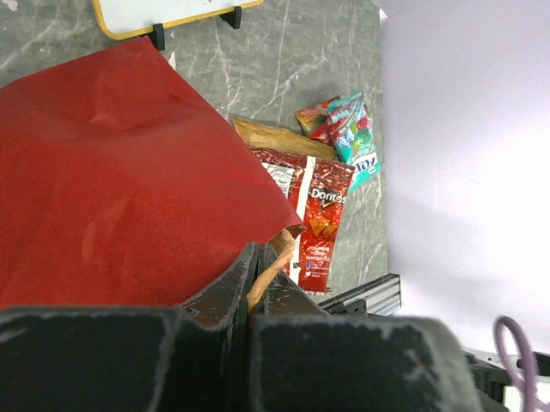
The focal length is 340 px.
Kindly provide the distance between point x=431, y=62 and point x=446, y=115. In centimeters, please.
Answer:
The straight-line distance between point x=431, y=62 and point x=446, y=115 is 14.2 cm.
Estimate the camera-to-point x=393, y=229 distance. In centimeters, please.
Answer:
Point x=393, y=229 is at a depth of 94.0 cm.
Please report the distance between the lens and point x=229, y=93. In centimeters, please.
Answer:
Point x=229, y=93 has a depth from the camera of 53.1 cm.
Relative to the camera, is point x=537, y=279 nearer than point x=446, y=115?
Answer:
Yes
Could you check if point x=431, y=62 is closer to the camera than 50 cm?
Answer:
No
